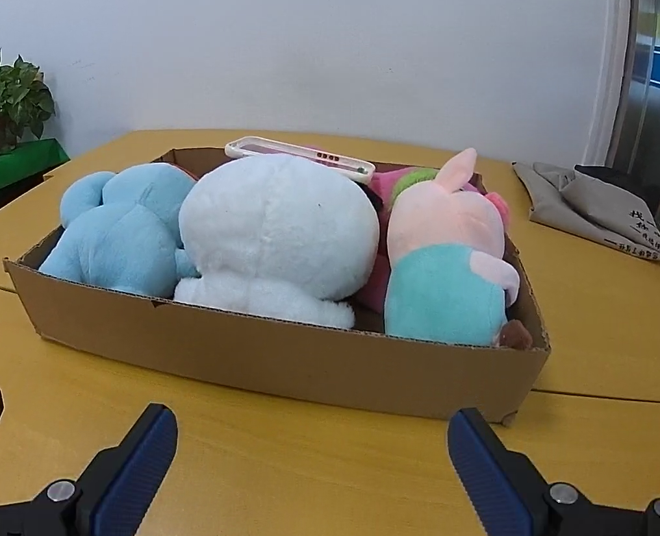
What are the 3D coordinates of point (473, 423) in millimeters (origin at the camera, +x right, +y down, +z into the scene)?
(40, 42, 99)

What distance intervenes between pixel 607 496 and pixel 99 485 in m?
0.316

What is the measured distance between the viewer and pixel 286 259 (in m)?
0.266

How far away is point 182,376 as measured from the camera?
0.290 m

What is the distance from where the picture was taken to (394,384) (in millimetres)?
256

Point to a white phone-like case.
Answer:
(301, 156)

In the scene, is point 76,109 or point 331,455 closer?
point 331,455

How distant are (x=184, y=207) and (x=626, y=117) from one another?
3.417 ft

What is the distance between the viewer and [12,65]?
0.947m

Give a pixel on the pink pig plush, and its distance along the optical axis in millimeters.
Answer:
(445, 252), 266 millimeters

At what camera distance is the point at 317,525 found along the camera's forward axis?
0.201m

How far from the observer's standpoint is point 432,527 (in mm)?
201

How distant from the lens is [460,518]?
206 mm

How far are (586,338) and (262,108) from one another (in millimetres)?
904

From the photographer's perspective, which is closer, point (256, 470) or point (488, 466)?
point (488, 466)

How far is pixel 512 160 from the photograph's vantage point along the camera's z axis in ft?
3.042

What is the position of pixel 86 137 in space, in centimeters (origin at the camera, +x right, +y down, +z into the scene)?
(-78.2, -44.1, 108.3)

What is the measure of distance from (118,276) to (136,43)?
3.166 feet

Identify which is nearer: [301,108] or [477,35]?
[477,35]
